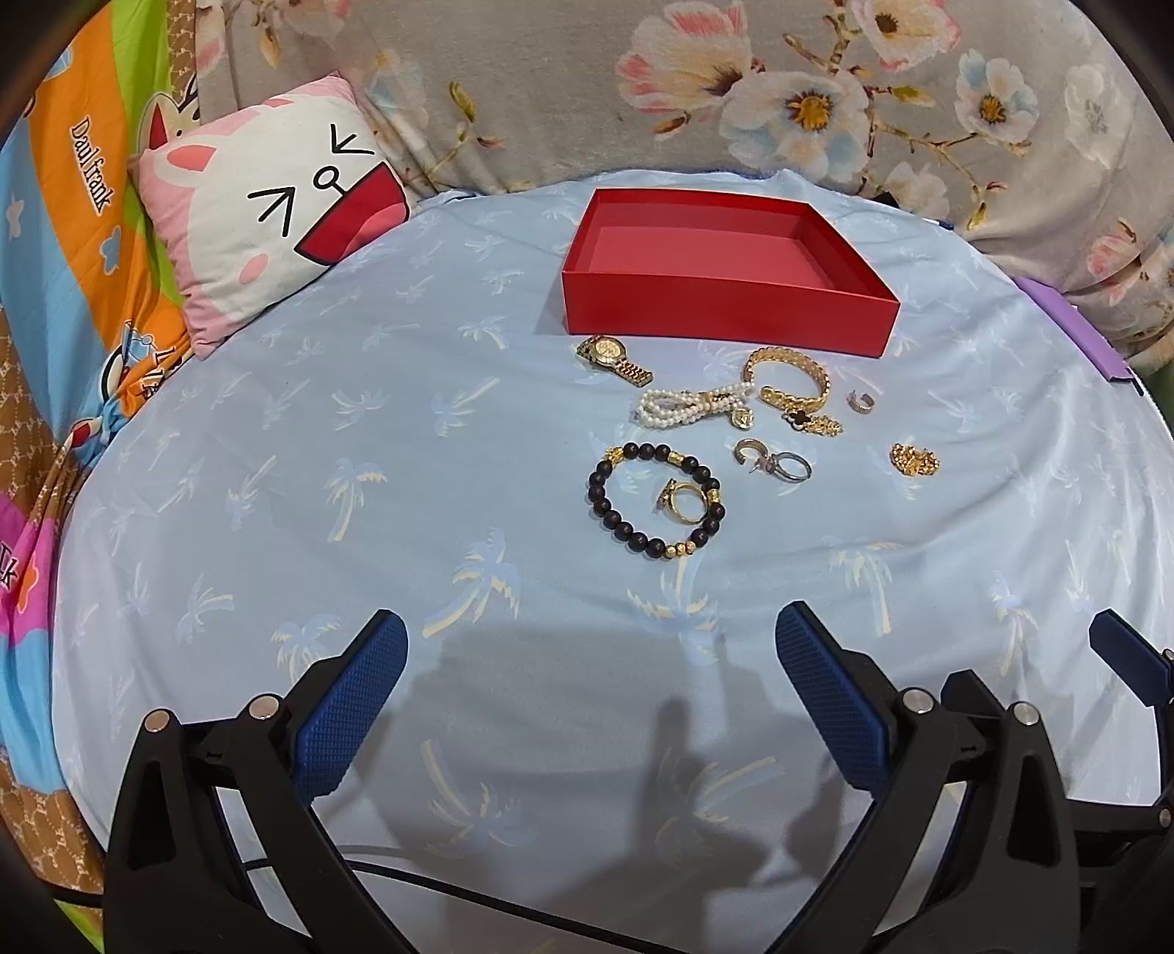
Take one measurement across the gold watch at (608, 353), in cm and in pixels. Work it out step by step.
Real size: about 4.9 cm
Opposite edges: (584, 341), (652, 375)
Size in pixels = sqrt((652 - 584)^2 + (375 - 341)^2) = 76 px
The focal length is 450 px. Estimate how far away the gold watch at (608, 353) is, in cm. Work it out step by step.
Depth = focal length * real size / size in pixels = 450 * 4.9 / 76 = 29.0 cm
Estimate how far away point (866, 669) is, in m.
0.074
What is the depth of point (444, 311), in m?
0.351
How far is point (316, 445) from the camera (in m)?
0.251
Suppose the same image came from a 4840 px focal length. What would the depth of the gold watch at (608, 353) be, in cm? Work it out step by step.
Depth = focal length * real size / size in pixels = 4840 * 4.9 / 76 = 312.1 cm
